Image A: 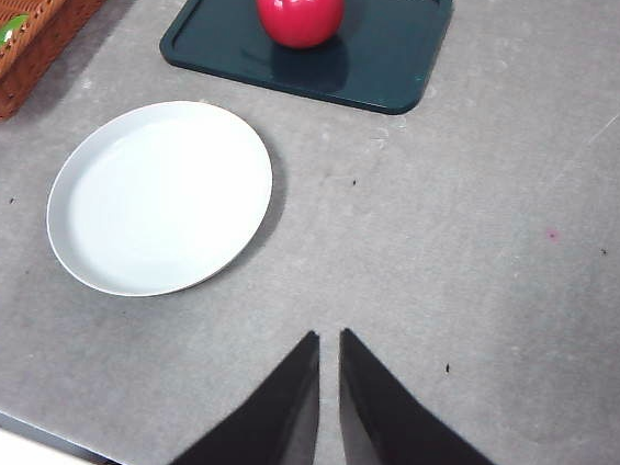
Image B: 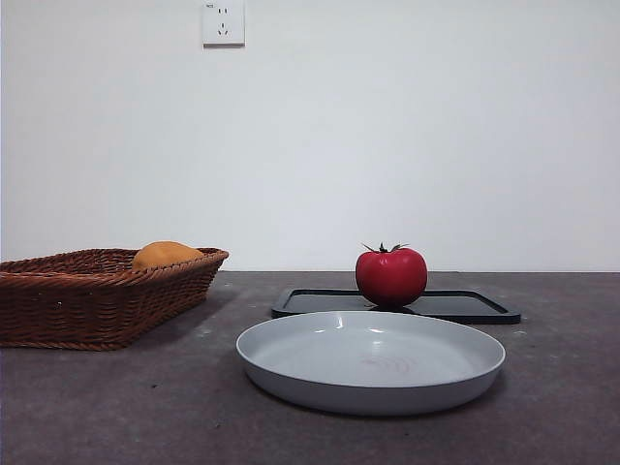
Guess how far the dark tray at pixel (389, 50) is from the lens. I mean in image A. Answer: The depth is 474 mm.
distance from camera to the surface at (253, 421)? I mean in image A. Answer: 81 mm or so.
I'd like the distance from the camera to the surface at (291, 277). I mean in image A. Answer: Depth: 382 mm.
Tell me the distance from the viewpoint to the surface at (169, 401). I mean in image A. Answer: 349 mm, roughly.
